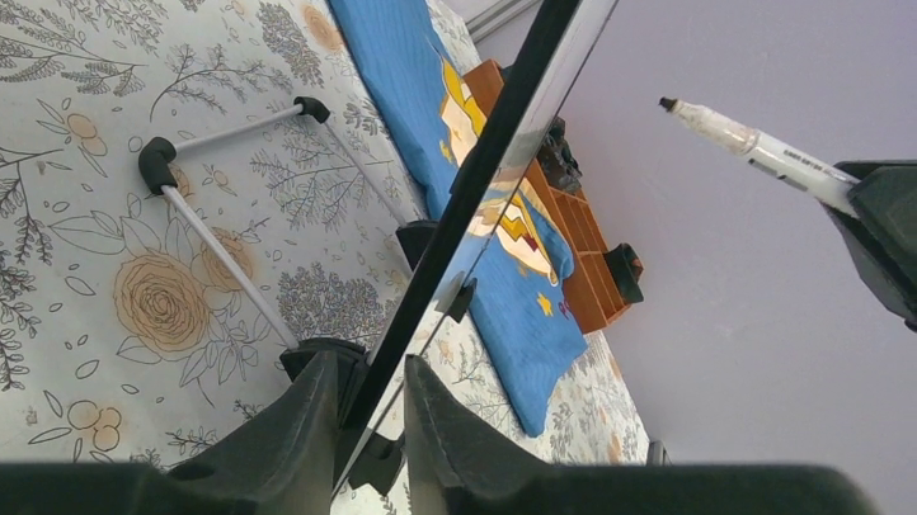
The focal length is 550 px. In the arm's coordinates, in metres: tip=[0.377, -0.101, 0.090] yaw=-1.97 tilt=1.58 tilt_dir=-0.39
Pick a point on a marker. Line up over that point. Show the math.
Marker: at (795, 168)
Going straight down, the gripper lands at: (191, 446)
Offset right in the image ≈ 0.072 m
Offset up in the image ≈ 0.062 m
Image right, in the arm's axes = (cos(yaw), sin(yaw)) = (cos(-1.97), sin(-1.97)) = (-0.389, -0.921)
Image up, in the arm's axes = (-sin(yaw), cos(yaw)) = (0.921, -0.389)
Move = offset right × image right + offset up × image up = 0.072 × (-0.389, -0.921) + 0.062 × (0.921, -0.389) = (0.029, -0.090) m
Goal = tip + move = (0.377, -0.101) + (0.029, -0.090) = (0.406, -0.191) m
Distance to move = √(0.029² + (-0.090)²) = 0.095 m
Lined up already (within 0.02 m)? 0.095 ≥ 0.02, so no
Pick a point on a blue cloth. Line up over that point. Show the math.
Blue cloth: at (530, 332)
Going straight down, the gripper lands at: (191, 446)
Offset right in the image ≈ 0.290 m
Offset up in the image ≈ 0.207 m
Image right, in the arm's axes = (cos(yaw), sin(yaw)) = (cos(-1.97), sin(-1.97)) = (-0.389, -0.921)
Image up, in the arm's axes = (-sin(yaw), cos(yaw)) = (0.921, -0.389)
Move = offset right × image right + offset up × image up = 0.290 × (-0.389, -0.921) + 0.207 × (0.921, -0.389) = (0.078, -0.348) m
Goal = tip + move = (0.377, -0.101) + (0.078, -0.348) = (0.455, -0.449) m
Distance to move = √(0.078² + (-0.348)²) = 0.357 m
Lined up already (within 0.02 m)? 0.357 ≥ 0.02, so no
